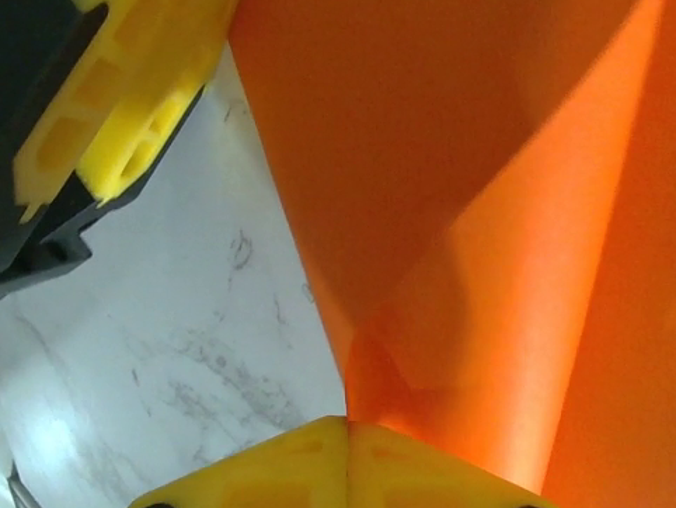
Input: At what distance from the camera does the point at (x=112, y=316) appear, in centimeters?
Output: Around 23.2 cm
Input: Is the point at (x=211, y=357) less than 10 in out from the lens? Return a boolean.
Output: True
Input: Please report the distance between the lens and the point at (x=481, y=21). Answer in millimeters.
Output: Around 82 mm
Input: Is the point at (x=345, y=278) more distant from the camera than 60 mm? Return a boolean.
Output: True
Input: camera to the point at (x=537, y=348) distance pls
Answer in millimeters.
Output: Around 93 mm
